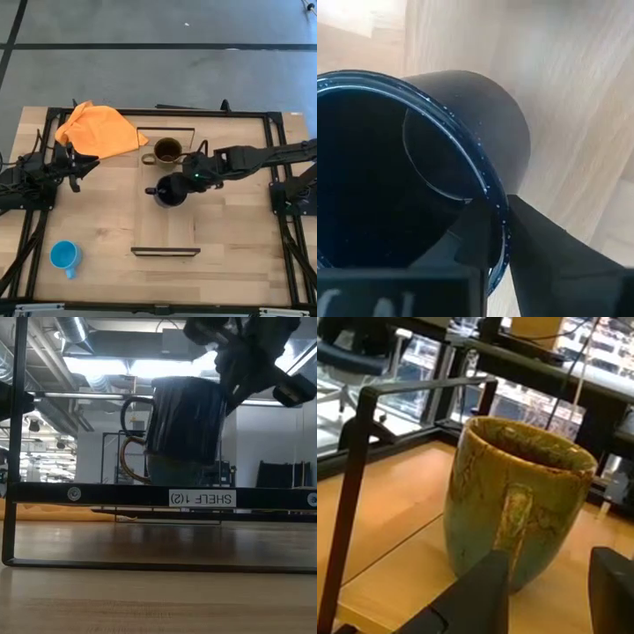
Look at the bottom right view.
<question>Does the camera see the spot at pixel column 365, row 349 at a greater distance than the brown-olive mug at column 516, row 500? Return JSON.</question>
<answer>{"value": true}</answer>
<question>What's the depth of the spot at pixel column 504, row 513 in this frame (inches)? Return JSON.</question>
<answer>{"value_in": 11.7}</answer>
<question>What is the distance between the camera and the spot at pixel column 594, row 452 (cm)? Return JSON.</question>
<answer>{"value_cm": 114.4}</answer>
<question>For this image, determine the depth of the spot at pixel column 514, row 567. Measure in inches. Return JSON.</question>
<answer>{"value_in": 12.7}</answer>
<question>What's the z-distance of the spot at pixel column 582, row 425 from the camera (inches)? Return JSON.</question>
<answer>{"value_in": 45.2}</answer>
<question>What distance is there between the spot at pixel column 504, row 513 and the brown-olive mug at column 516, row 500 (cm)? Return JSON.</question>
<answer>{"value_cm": 1.3}</answer>
